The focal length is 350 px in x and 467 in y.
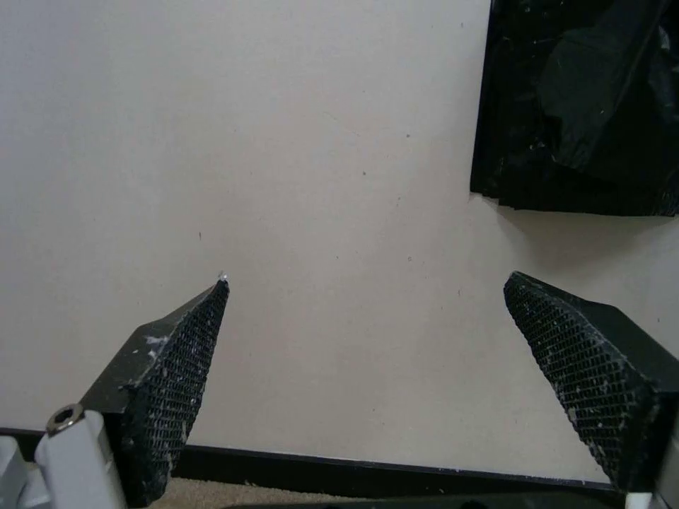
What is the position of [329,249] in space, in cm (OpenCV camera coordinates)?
(-1.6, -1.0, 53.7)

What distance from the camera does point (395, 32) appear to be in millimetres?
470

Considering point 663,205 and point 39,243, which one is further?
point 39,243

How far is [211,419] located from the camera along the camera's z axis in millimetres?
614

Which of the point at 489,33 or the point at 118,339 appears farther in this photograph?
the point at 118,339

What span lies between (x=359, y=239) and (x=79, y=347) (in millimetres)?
531

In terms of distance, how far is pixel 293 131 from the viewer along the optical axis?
50.9cm

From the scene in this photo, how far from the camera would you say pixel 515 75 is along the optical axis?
0.45 metres

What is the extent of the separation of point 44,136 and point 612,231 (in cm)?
87.7

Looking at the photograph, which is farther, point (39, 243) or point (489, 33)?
point (39, 243)

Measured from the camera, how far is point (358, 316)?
21.79 inches

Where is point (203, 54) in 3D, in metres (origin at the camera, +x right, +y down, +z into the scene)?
(-0.201, -0.224, 0.501)

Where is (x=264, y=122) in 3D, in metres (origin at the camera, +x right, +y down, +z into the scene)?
(-0.112, -0.151, 0.511)

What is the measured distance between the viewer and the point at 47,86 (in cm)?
53.4

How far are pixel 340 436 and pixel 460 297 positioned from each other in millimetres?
271

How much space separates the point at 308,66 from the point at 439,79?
0.604ft

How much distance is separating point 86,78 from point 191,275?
0.28m

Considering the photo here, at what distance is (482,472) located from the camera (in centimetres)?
57.9

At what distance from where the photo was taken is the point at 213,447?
62.3 centimetres

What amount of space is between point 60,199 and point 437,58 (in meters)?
0.62

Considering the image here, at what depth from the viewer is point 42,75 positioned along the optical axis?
1.742 feet
